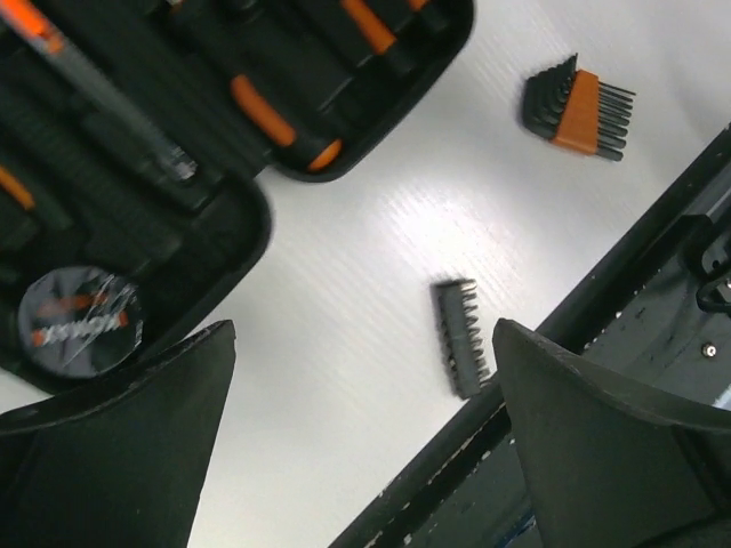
The camera is separated from the point at [176, 419] by 0.102 metres.
From the viewpoint of this photo, the point at [681, 376] is 0.322 metres away.
The depth at the point at [452, 260] is 0.274 metres.
From the lens, the point at [575, 244] is about 0.294 metres away.
